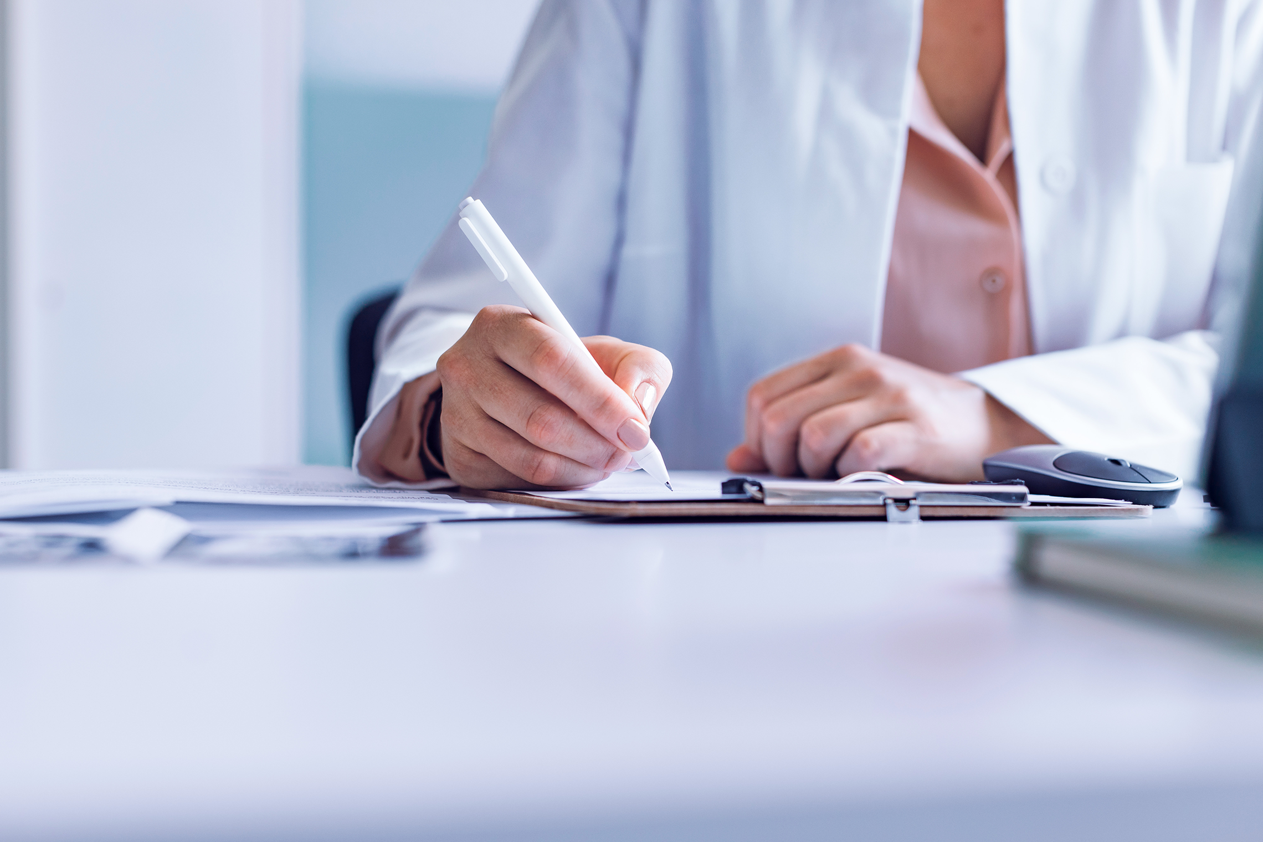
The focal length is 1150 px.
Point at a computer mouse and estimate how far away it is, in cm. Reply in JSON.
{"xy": [1081, 475], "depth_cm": 47.8}
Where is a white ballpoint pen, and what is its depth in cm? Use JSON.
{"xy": [538, 301], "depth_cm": 49.9}
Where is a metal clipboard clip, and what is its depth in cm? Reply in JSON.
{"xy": [879, 494], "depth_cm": 41.6}
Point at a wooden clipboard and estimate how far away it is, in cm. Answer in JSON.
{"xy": [809, 509], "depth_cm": 41.6}
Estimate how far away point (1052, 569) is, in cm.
30.0
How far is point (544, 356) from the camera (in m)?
0.485
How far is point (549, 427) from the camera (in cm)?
49.6
